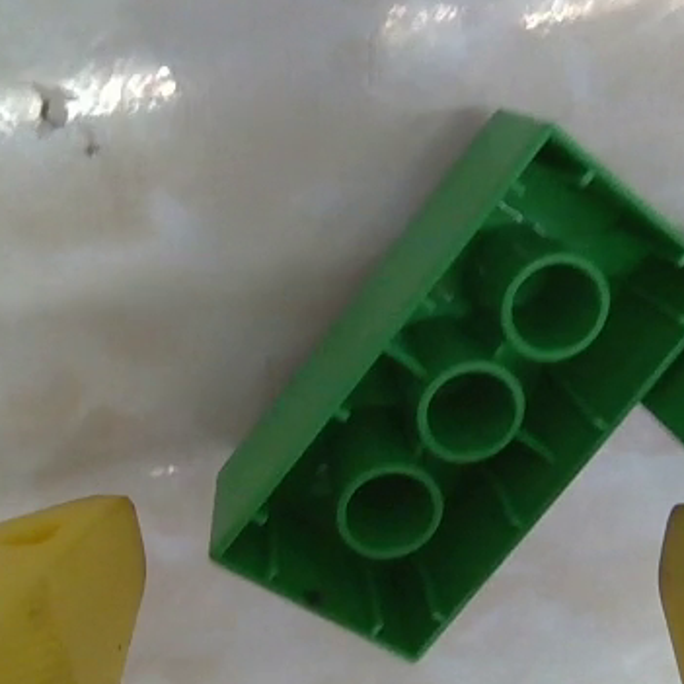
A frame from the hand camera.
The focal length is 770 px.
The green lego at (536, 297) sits 1.3 in from the gripper's fingertips.
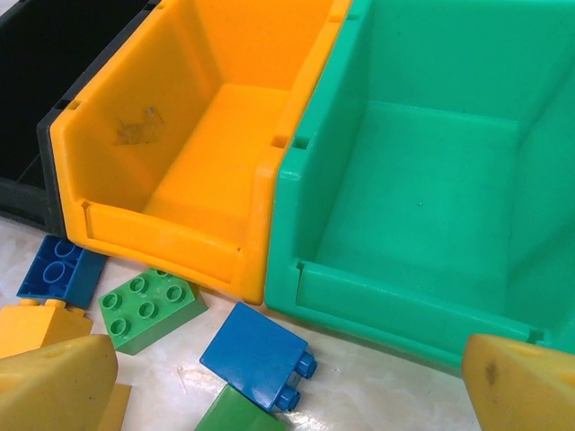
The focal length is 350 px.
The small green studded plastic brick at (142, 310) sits 4.7 in from the gripper's fingertips.
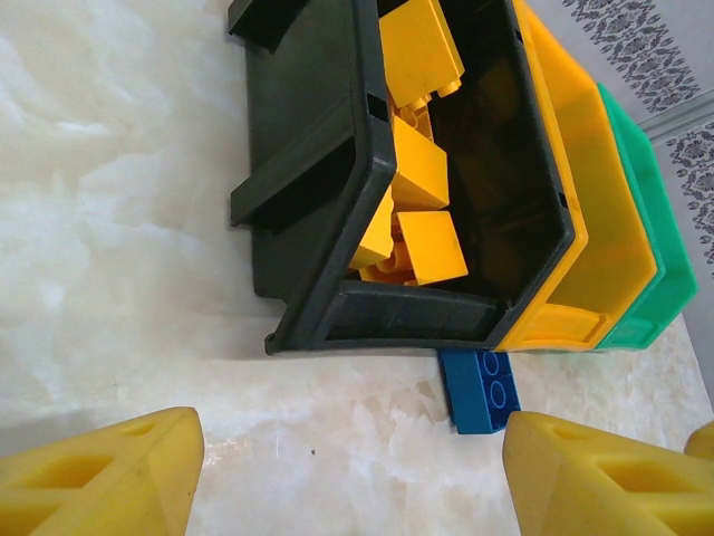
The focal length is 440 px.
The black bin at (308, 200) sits 2.9 in from the gripper's fingertips.
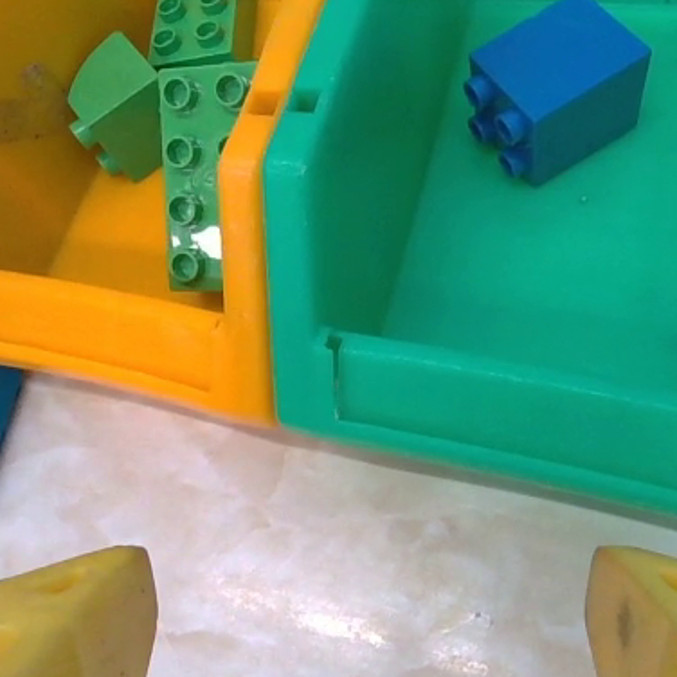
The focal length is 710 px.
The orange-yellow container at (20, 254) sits 7.3 in from the gripper's fingertips.
